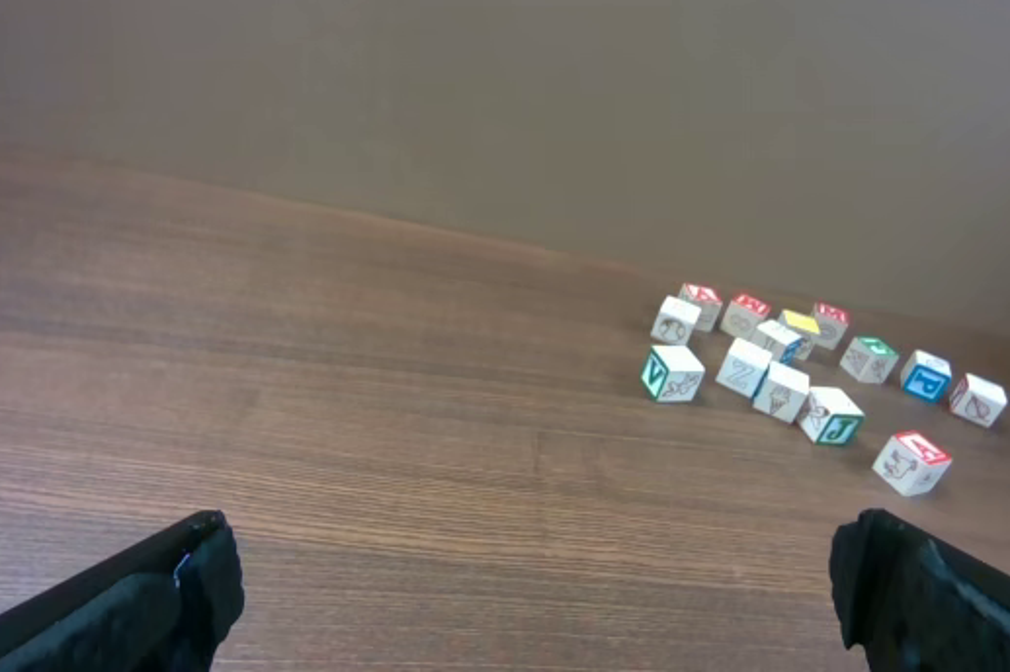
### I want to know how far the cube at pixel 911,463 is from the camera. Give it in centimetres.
Roughly 42.0 cm.

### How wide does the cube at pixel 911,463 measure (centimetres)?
Just about 3.8 cm.

